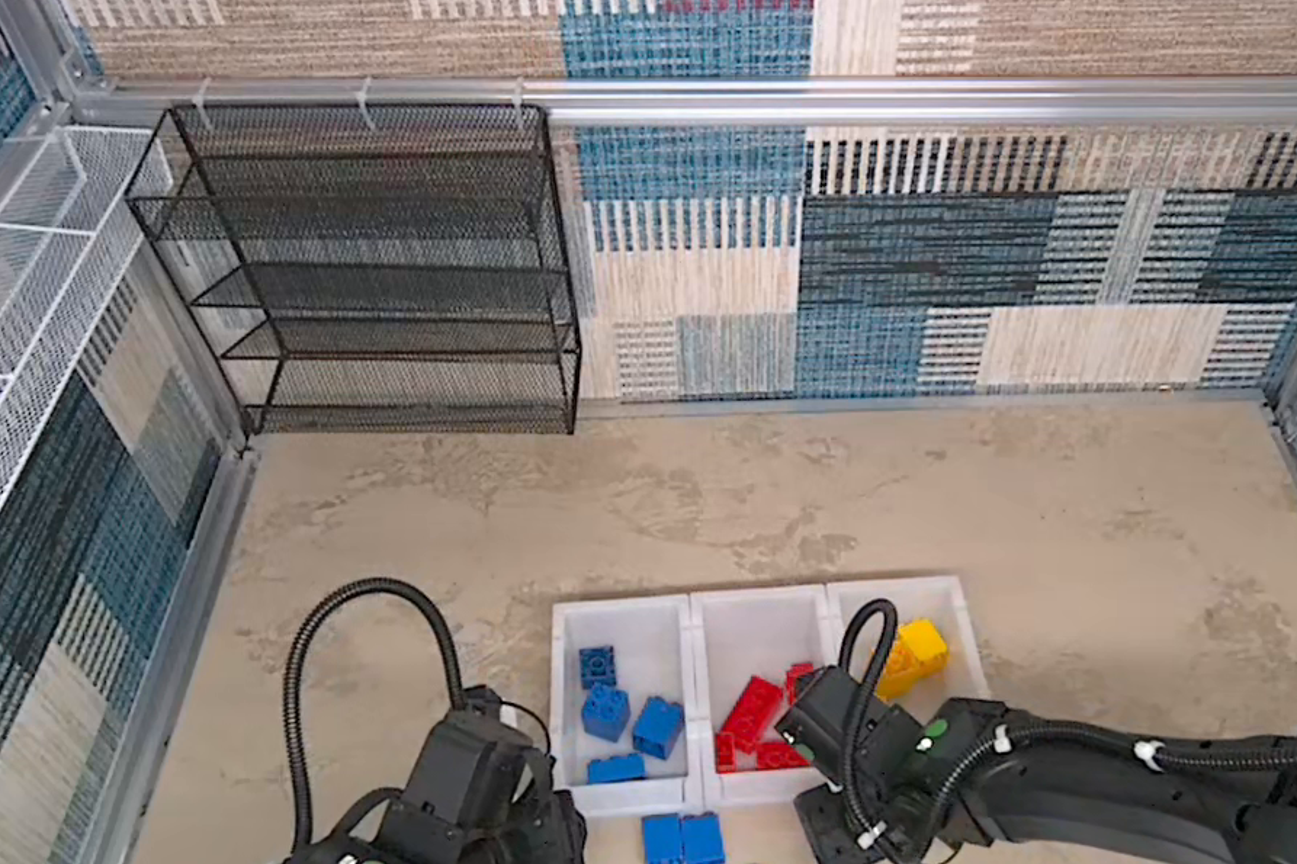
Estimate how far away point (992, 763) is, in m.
0.619
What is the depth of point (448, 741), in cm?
63.8
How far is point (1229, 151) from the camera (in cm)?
103.7
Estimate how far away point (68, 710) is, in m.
0.952
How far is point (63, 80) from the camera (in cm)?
91.8
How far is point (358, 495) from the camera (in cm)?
116.0
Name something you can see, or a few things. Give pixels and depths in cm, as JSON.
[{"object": "blue lego pair back", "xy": [690, 842], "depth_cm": 90.3}, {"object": "black wire shelf rack", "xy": [352, 267], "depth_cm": 111.4}]
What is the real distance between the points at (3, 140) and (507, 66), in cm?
40.8
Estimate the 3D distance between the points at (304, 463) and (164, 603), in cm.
19.8
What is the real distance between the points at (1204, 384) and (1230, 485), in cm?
15.6
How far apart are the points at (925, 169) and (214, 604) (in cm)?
81.1
